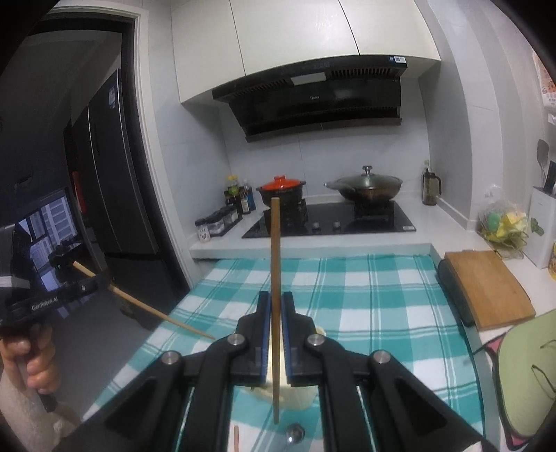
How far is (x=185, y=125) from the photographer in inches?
35.72

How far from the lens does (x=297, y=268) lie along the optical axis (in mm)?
749

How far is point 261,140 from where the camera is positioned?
1201 mm

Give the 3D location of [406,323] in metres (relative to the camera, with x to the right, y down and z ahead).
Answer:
(0.322, 0.200, 0.418)

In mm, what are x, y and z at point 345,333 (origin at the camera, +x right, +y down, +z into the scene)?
(168, 220, 451)

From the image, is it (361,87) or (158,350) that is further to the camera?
(361,87)

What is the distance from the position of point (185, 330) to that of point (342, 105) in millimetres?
1138

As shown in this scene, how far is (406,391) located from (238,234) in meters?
0.990

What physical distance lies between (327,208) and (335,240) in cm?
39.2

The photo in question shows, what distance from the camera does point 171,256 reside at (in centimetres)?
92.7

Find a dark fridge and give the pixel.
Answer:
(115, 195)

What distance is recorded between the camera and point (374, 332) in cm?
42.9

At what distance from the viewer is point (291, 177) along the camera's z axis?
125.6cm

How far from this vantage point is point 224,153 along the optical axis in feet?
4.140

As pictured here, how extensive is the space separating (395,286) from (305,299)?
27.5 centimetres

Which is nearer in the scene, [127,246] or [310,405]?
[310,405]

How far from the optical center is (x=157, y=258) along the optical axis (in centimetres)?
100.0

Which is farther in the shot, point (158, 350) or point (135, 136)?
point (135, 136)
